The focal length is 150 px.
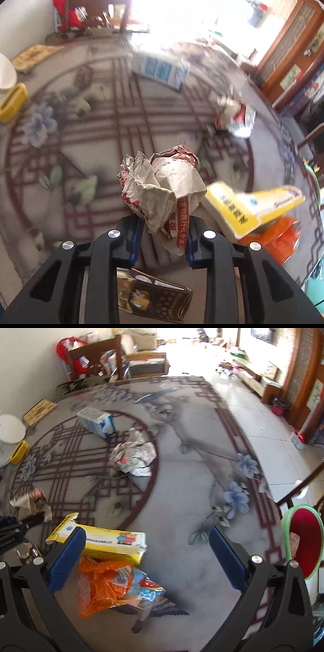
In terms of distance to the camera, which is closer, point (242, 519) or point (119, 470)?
point (242, 519)

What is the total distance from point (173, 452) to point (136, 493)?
0.118 metres

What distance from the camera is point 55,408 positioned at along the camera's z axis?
1.507 feet

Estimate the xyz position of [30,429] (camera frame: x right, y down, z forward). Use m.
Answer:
(-0.519, -0.241, 0.410)

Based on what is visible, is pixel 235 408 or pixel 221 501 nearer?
pixel 221 501

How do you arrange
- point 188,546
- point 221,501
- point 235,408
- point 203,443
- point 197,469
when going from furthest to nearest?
point 235,408
point 203,443
point 197,469
point 221,501
point 188,546

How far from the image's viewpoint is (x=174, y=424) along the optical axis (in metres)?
0.358

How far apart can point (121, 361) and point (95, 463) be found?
807mm

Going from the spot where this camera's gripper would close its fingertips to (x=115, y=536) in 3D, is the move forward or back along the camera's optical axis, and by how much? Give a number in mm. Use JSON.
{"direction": "forward", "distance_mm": 45}

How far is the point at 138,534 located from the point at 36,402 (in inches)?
37.13

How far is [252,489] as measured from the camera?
27.1cm

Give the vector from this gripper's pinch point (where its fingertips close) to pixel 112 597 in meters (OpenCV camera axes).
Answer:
(-0.045, 0.101, 0.017)

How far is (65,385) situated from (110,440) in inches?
28.52

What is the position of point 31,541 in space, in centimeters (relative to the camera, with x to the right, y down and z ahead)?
(-27.0, 11.4, 22.3)

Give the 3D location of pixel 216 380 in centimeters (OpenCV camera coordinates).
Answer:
(102.6, -192.0, 209.0)

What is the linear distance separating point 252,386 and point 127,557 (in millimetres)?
2986

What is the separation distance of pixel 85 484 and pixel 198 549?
246 millimetres

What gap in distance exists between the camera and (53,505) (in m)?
0.263

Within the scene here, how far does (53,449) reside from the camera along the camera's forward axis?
0.340m

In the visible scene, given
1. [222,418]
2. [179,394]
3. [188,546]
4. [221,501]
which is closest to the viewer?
[188,546]

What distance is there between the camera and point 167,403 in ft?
1.332

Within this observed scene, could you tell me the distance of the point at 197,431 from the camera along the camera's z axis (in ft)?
1.132

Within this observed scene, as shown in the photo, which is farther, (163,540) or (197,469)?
(197,469)

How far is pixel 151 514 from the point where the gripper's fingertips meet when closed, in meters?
0.126

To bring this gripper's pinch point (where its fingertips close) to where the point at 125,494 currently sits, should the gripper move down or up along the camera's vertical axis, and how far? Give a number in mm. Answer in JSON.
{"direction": "up", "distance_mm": 23}

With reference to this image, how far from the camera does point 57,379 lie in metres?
0.661

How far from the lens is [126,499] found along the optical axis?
26.9 cm
